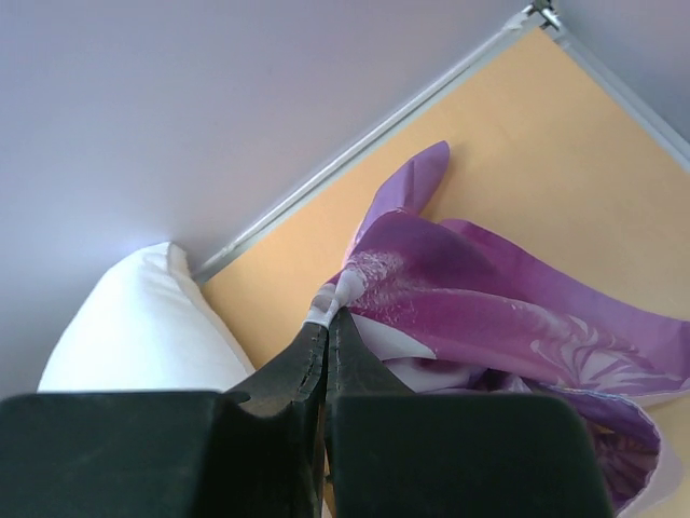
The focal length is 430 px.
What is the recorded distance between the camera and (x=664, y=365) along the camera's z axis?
0.312m

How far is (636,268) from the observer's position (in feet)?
1.220

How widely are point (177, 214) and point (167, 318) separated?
154 mm

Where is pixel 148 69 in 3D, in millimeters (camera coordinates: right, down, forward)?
(-189, -183, 401)

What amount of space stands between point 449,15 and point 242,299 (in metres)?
0.452

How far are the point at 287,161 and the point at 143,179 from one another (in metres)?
0.178

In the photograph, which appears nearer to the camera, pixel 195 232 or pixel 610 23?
pixel 610 23

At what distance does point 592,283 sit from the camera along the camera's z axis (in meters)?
0.387

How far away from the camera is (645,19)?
1.092 feet

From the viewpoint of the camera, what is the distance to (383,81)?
1.685ft

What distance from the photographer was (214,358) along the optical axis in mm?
474

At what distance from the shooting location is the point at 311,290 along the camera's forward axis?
1.844 feet

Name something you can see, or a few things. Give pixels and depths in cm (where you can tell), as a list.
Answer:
- pillow (140,325): 47.5 cm
- pillowcase (485,313)

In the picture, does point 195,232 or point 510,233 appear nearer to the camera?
point 510,233

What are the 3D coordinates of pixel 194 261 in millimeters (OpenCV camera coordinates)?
(-240, -1, 670)

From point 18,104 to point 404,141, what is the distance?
0.405 metres

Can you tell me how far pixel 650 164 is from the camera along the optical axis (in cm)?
38.5
